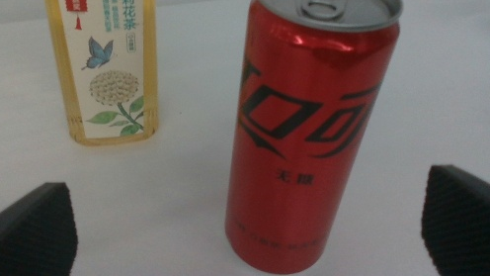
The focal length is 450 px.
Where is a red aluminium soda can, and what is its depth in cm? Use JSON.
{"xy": [324, 10], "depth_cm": 15.7}
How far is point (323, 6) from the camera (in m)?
0.160
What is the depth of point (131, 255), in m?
0.240
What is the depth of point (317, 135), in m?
0.172
